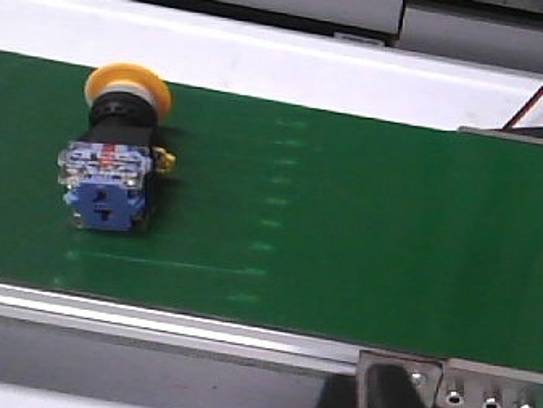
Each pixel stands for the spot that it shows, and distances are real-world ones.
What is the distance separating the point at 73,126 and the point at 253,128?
84mm

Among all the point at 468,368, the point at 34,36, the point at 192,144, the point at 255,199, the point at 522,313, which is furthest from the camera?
the point at 34,36

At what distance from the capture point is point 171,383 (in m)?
0.348

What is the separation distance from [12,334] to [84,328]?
0.049 m

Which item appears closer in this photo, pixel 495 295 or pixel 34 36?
pixel 495 295

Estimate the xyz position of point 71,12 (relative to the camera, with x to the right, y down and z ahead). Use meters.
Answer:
(-0.139, -0.134, 0.582)

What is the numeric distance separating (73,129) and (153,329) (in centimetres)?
11.8

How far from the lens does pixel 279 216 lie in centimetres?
35.4

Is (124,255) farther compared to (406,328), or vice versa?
(124,255)

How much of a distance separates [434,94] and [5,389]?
0.329 m

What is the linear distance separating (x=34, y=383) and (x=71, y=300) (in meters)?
0.067

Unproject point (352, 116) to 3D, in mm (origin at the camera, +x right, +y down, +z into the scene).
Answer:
(41, -45, 407)

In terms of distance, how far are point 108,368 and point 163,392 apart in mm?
26

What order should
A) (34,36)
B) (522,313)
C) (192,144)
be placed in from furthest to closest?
(34,36), (192,144), (522,313)

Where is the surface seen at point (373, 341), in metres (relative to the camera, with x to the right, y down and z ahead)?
(0.039, 0.053, 0.306)

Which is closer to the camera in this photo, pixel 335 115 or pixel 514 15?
pixel 335 115

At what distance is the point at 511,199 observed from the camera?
0.370m

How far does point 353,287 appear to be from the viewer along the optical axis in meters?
0.326

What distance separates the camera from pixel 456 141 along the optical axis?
39.9 cm

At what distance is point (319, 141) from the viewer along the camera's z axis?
1.287 feet

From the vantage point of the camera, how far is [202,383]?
13.44 inches

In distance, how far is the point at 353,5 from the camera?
0.573 metres

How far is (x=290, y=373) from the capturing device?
0.321 m
